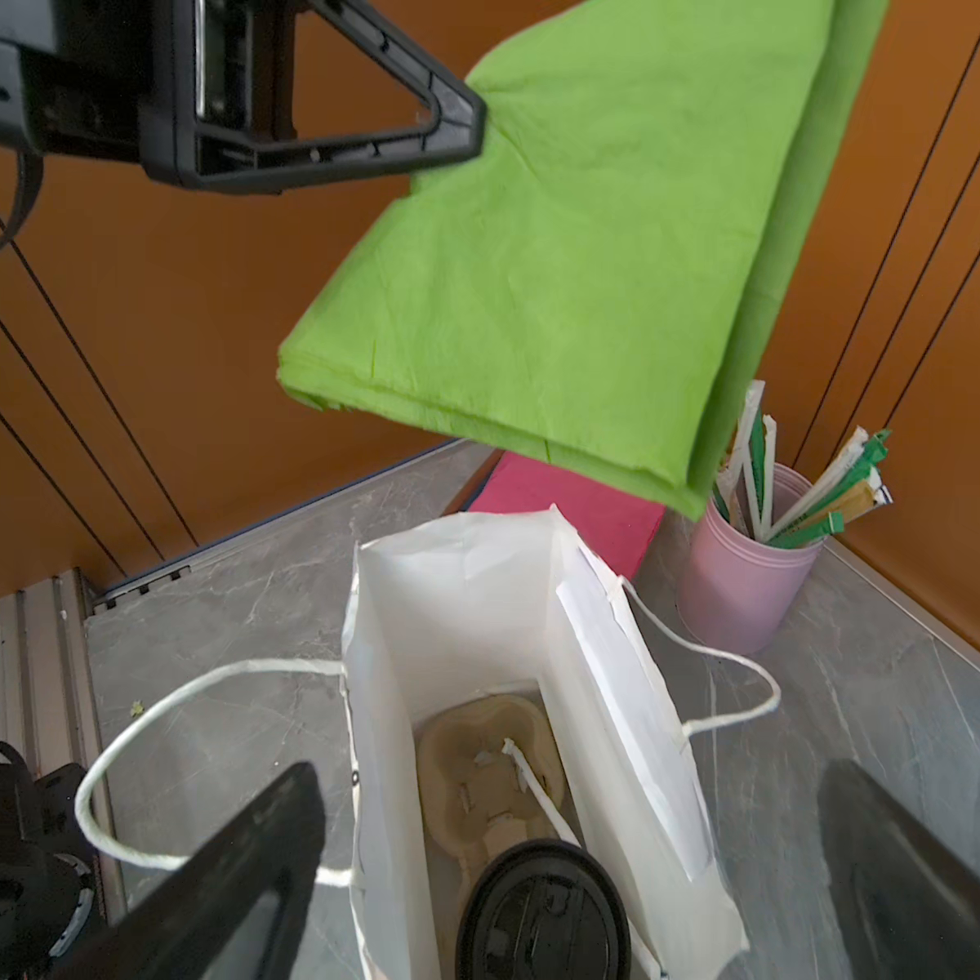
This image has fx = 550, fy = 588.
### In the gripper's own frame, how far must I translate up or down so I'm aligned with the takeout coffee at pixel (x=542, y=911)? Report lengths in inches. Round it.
down by 9 inches

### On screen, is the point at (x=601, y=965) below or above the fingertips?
below

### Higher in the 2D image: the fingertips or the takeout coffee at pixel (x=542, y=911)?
the fingertips

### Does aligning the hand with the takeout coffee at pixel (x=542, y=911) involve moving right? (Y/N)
N

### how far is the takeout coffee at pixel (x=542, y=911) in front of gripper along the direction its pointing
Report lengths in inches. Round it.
4 inches

